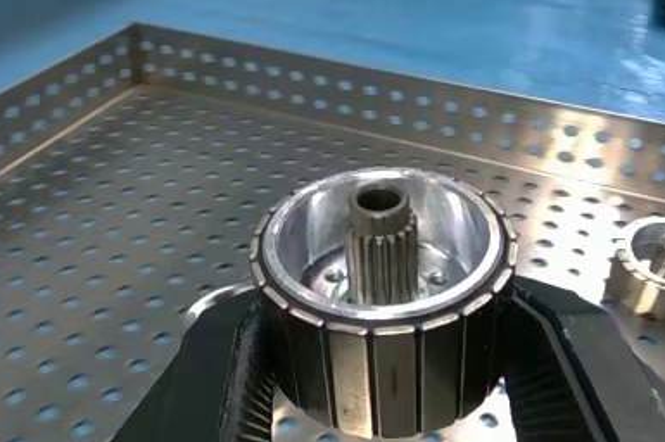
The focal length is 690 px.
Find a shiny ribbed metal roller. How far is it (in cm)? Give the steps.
Position in the image: (382, 266)
Opposite edges: (383, 168), (383, 435)
Span in the image = 435 - 168 = 267 px
Actual span ≈ 3.8 cm
Depth = focal length × actual span / span in the image = 690 × 3.8 / 267 = 9.8 cm
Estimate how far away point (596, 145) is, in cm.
33.5
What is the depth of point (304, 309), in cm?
8.3
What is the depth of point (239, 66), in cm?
40.3
